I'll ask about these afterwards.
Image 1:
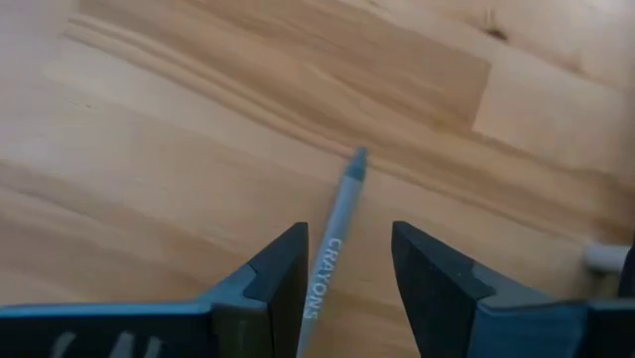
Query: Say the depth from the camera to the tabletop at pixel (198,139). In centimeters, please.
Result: 12.9 cm
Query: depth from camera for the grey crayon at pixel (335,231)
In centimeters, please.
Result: 13.0 cm
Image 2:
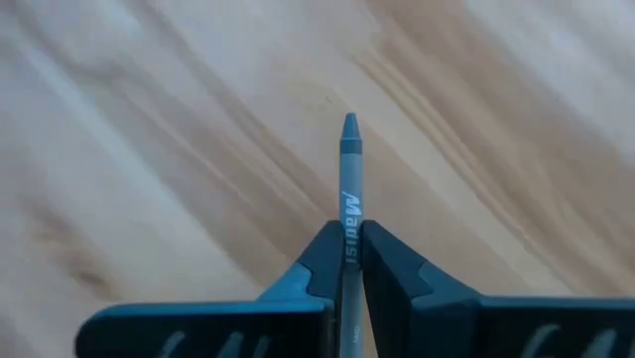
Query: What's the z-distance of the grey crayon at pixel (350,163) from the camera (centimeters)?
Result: 11.0 cm
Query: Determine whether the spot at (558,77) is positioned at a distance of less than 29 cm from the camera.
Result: Yes
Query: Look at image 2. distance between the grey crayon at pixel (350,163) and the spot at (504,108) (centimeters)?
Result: 9.2 cm
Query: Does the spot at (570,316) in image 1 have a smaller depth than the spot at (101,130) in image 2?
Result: Yes
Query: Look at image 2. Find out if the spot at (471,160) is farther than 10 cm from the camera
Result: Yes
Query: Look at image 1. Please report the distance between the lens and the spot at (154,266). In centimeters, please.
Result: 12.4 cm
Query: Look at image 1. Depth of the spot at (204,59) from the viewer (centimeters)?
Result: 13.3 cm
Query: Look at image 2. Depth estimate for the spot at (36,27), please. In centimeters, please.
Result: 15.7 cm
